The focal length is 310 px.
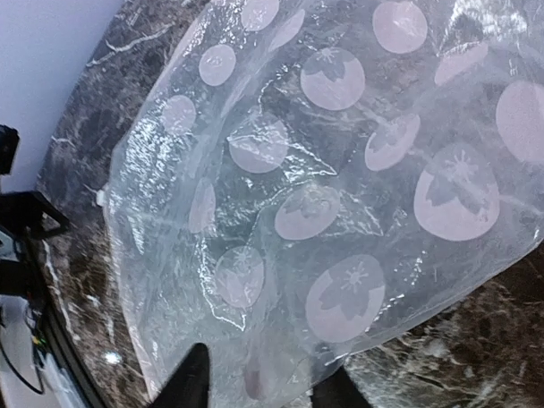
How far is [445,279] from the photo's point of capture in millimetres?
140

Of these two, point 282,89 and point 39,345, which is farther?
point 39,345

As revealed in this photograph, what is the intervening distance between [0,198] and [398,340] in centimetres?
38.2

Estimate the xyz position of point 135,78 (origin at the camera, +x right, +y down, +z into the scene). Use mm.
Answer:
(-177, -164, 349)

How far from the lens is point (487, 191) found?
0.137 m

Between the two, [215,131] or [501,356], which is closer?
[501,356]

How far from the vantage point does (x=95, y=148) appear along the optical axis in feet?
1.191

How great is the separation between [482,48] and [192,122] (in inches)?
9.41

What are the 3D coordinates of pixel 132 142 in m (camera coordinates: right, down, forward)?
(-0.153, -0.067, 0.309)

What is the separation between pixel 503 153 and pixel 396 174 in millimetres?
65

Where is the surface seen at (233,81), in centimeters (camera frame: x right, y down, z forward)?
(-3.2, -10.6, 25.0)

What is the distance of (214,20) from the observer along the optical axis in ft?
0.953

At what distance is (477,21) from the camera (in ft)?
0.497

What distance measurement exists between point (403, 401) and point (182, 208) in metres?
0.212

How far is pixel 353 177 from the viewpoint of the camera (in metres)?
0.179

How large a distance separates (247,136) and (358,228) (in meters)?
0.109

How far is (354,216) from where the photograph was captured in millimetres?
174

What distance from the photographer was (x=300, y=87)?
21.2 cm

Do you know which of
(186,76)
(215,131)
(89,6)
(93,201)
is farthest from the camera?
(89,6)

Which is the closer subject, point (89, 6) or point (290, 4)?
point (290, 4)

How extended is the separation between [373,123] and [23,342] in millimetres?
664

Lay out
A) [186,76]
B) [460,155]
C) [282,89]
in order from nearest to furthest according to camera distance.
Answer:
[460,155], [282,89], [186,76]

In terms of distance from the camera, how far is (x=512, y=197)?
0.129 meters
